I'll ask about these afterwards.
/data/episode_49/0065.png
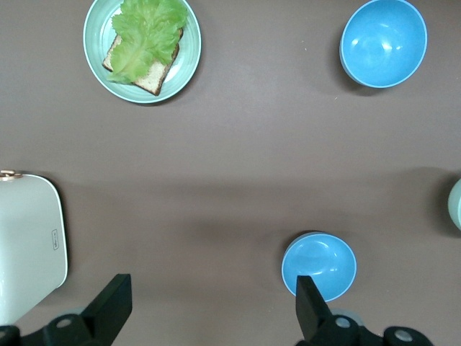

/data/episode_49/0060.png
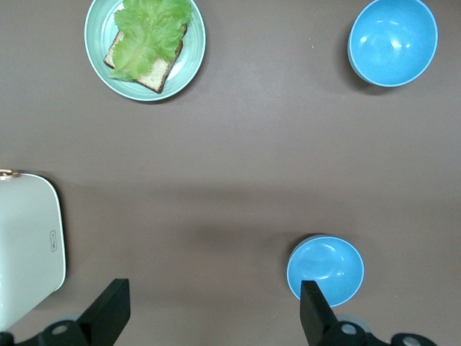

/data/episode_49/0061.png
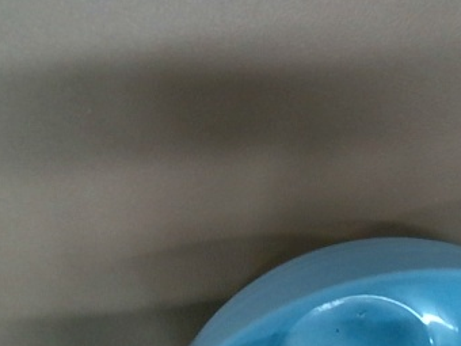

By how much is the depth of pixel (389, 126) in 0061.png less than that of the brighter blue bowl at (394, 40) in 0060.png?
12.8 inches.
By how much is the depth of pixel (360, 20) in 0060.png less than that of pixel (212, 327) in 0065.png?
4.9 inches.
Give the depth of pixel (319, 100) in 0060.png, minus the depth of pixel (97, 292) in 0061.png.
13.3 inches.
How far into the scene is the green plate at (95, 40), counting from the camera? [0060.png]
Approximately 19.4 inches.
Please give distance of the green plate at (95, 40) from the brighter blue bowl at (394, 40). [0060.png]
Approximately 19.8 inches.
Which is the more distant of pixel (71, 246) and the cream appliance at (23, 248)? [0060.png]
Pixel (71, 246).
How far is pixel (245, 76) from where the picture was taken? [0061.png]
Approximately 5.9 inches.
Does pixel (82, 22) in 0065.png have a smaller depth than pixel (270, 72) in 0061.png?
No.
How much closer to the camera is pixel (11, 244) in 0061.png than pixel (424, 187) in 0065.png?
14.2 inches.
